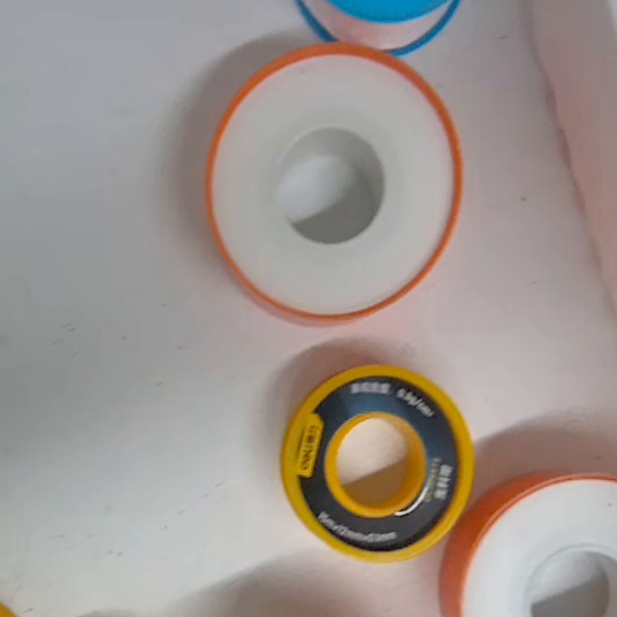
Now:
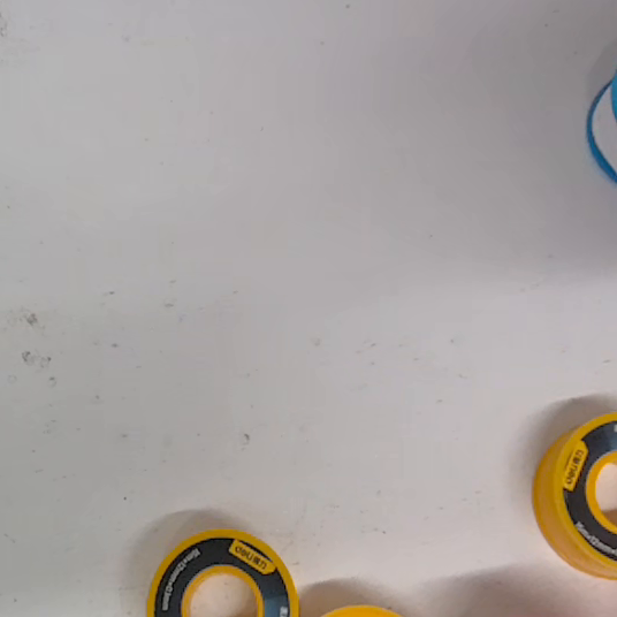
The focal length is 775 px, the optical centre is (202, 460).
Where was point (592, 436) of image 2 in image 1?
[326, 405]
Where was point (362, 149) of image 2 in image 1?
[12, 71]
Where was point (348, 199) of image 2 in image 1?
[7, 145]
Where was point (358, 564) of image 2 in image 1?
[97, 597]
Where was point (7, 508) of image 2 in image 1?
out of view
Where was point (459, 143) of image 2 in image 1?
[133, 35]
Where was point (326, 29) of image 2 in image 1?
out of view
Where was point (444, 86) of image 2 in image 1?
out of view
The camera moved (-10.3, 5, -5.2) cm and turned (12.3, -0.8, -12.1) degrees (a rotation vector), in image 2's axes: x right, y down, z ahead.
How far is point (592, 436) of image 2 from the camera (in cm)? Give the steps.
Same point in image 1: (326, 405)
Lens distortion: small
Corrected for the turn = (326, 405) rotated by (-12.3, 0.8, 12.1) degrees = (330, 600)
Disparity in x = 330 − 592 = -262 px
Pixels from centre = 330 − 202 = 128 px
Depth = (focal length × move right − pixels from centre × move ahead) / disparity = (775 × (-10.3) − 128 × (-5.2)) / (-262) = (-7982.5 − (-665.6)) / (-262) = -7316.9 / (-262) = 27.9 cm
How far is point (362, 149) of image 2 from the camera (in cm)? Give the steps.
Same point in image 1: (12, 71)
Lens distortion: small, but non-square pixels can throw off triangulation
Estimated depth ≈ 31.8 cm
